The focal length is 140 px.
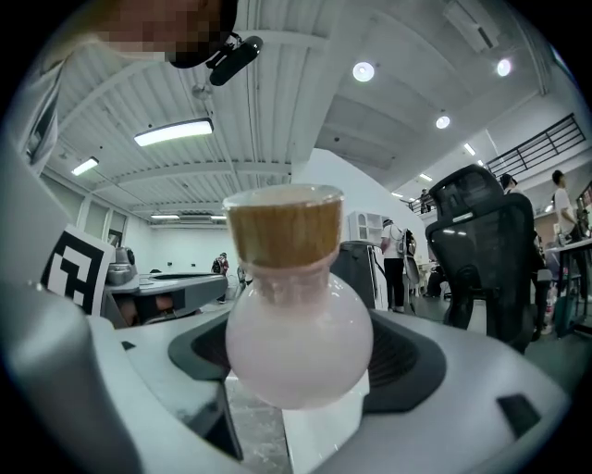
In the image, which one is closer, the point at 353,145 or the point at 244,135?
the point at 244,135

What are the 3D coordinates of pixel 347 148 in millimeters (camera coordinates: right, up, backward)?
(2066, 3942, -5176)

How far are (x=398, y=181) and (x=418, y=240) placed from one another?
12.551 ft

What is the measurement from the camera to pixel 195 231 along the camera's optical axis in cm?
441.5

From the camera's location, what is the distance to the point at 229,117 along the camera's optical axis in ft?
4.202

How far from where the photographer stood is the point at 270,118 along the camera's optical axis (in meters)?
1.405

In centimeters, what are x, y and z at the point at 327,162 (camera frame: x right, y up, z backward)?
(69.0, 186.9, -305.0)

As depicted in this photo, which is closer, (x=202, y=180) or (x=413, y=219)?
(x=202, y=180)

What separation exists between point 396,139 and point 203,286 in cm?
699.8

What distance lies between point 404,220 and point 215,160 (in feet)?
15.147

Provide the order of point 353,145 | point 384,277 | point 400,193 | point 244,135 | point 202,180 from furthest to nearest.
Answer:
1. point 400,193
2. point 353,145
3. point 202,180
4. point 244,135
5. point 384,277

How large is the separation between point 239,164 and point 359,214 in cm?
248.4

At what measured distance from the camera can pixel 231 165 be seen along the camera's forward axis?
74.98 inches

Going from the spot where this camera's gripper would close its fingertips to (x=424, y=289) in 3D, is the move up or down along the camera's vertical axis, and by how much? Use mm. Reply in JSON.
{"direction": "down", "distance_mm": 1195}

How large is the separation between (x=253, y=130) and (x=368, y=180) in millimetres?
3009

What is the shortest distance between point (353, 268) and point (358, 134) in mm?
5658

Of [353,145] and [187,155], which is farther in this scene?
[353,145]

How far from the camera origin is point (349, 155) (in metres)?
5.597

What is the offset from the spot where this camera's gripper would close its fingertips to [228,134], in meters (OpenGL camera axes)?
(-0.978, 1.524, -1.436)

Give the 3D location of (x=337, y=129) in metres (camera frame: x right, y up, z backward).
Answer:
(1.399, 4.096, -4.239)

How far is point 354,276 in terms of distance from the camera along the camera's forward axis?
4.065 feet

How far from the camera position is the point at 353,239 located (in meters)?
2.716

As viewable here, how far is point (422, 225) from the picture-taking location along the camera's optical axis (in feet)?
11.664

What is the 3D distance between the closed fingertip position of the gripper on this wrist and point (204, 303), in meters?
0.093

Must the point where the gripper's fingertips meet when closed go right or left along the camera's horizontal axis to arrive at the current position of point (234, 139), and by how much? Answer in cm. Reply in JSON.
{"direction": "left", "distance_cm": 92.1}

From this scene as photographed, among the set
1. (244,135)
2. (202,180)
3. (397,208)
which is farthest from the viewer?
(397,208)

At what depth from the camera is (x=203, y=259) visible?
171.86 inches
